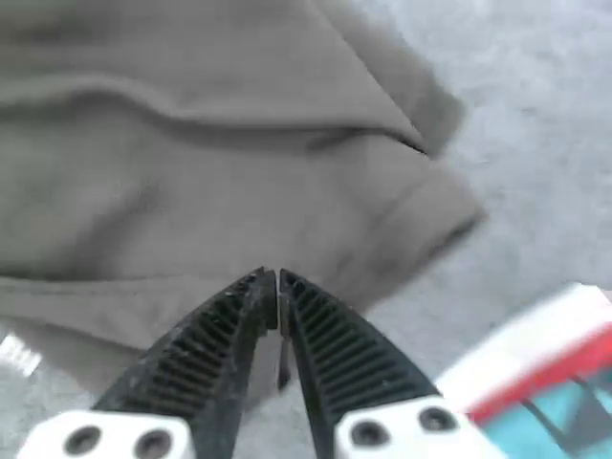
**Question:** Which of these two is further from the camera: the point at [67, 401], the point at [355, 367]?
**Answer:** point at [67, 401]

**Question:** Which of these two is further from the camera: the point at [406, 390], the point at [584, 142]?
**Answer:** point at [584, 142]

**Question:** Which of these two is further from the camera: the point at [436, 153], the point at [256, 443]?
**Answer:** point at [256, 443]

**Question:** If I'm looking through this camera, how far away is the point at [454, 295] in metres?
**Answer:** 0.188

